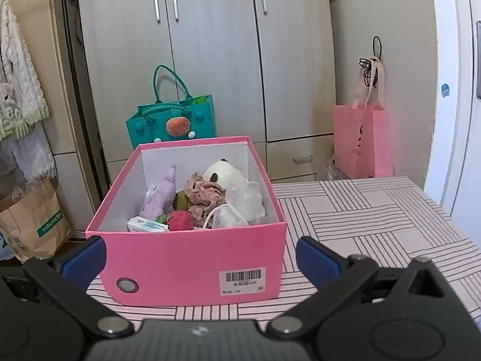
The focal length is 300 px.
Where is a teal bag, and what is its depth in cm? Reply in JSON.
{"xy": [171, 122], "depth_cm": 98.9}
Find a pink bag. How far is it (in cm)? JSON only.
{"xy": [359, 140], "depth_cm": 92.5}
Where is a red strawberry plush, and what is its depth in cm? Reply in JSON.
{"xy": [181, 220], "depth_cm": 42.2}
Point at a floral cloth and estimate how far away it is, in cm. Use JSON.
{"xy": [203, 194], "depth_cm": 42.7}
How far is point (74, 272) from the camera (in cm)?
10.4
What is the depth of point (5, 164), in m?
1.315
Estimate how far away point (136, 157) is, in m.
0.512
